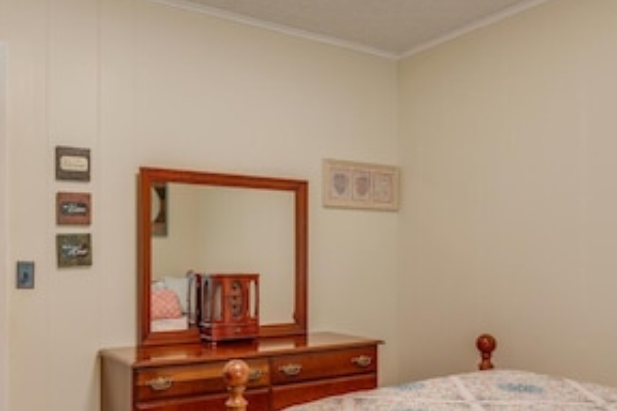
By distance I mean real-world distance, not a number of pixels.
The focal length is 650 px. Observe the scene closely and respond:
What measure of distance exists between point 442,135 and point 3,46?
2291mm

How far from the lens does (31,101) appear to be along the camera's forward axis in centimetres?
283

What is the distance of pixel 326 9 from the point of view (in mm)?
3374

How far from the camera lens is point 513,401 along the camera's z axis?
86.2 inches

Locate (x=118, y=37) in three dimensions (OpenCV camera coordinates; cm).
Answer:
(-89, -78, 308)

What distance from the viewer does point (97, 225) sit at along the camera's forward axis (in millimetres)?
2948

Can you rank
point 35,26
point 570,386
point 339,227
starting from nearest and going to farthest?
point 570,386 → point 35,26 → point 339,227

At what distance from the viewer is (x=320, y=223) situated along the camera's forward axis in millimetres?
3674

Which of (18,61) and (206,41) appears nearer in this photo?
(18,61)

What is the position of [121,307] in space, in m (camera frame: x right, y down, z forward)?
(-0.89, 0.49, 2.98)

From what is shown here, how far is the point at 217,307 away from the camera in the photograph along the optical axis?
311 cm

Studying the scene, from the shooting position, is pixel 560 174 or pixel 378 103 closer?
pixel 560 174

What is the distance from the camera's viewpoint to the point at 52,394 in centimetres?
276

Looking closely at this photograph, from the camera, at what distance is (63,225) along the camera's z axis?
2854 millimetres

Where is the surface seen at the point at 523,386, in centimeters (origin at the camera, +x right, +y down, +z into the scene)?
(80, 69, 240)

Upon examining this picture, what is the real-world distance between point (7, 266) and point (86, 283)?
0.35 meters

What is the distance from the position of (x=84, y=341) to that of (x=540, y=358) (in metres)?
2.17

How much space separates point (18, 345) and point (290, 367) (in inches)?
47.6

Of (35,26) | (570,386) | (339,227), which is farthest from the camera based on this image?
(339,227)

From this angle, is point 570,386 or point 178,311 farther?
point 178,311

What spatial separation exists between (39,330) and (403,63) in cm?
260

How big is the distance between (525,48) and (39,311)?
263 centimetres

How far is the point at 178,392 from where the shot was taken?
2.64 meters
